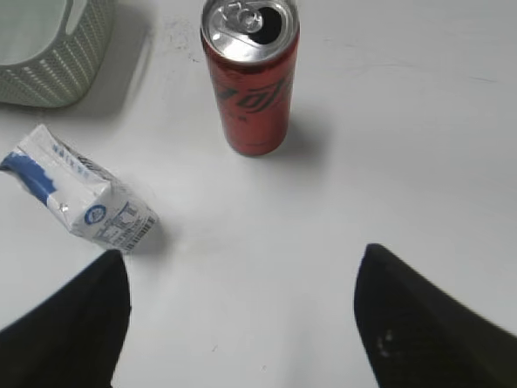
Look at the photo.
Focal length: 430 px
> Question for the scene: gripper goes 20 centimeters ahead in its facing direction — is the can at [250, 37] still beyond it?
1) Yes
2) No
2
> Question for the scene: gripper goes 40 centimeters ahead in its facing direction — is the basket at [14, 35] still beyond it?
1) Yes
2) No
2
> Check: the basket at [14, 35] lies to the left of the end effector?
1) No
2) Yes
2
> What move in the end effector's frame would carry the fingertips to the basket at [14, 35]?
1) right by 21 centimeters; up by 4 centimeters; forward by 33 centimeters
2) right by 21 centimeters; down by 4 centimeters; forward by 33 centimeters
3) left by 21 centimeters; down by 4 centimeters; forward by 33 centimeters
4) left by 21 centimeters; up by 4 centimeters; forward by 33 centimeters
4
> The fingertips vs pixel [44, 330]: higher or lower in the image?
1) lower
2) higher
2
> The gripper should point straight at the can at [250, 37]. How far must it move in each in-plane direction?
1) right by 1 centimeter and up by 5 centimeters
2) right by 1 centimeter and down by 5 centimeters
1
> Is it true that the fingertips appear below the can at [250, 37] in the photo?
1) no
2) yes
2
